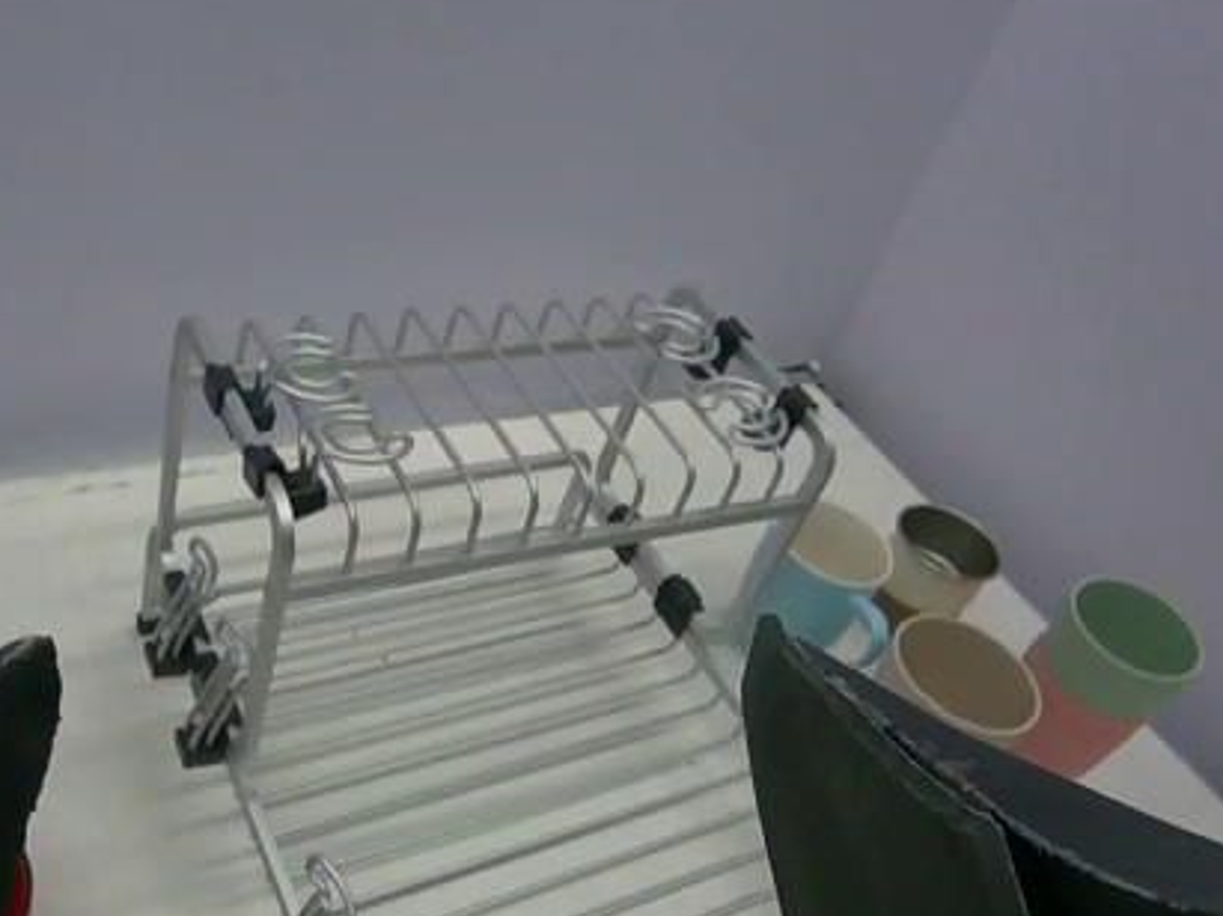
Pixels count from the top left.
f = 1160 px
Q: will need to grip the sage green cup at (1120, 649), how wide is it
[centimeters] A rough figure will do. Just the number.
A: 8
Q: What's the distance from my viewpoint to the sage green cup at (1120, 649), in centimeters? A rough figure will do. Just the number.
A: 73
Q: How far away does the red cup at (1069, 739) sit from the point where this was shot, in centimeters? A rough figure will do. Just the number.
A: 71
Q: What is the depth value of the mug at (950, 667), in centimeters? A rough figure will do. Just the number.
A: 70
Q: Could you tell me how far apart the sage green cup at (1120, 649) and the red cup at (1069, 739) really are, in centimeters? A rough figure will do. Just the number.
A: 7
